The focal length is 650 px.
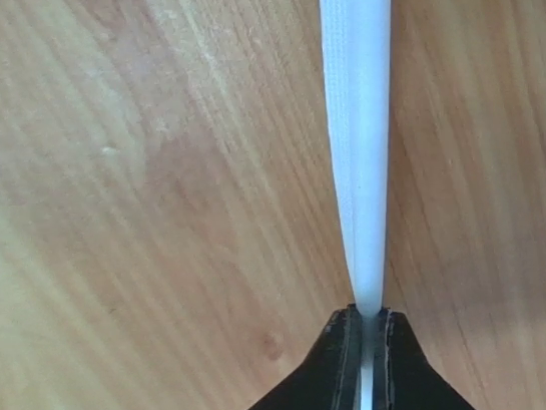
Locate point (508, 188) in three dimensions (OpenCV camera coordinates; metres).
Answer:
(0.050, -0.003, 0.132)

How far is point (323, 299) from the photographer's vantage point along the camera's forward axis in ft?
0.504

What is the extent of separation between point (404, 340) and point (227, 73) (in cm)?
6.1

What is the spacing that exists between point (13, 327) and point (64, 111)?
0.210 ft

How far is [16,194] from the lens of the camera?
150mm

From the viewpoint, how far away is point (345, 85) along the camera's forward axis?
0.126 m

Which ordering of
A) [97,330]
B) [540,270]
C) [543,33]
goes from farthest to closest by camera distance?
[97,330] → [540,270] → [543,33]

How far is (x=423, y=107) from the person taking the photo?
12.7 centimetres

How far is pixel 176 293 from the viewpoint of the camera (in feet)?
0.521

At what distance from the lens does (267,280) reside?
0.502 feet

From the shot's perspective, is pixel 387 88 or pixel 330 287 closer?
pixel 387 88

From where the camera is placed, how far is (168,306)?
16.1cm

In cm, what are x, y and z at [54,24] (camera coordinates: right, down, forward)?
(-4.0, -3.3, 12.9)

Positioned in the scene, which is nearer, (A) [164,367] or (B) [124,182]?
(B) [124,182]

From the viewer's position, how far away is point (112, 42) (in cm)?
12.9

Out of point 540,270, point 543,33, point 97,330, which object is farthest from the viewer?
point 97,330

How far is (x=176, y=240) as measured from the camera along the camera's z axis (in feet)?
0.494

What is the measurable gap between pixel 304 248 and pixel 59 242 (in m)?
0.056

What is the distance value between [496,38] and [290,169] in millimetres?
49

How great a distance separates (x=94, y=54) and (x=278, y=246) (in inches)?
2.13

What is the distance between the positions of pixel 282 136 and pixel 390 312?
0.045 metres

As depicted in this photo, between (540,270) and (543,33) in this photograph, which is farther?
(540,270)

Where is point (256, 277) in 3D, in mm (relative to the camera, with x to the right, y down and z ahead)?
(-3, 17, 153)
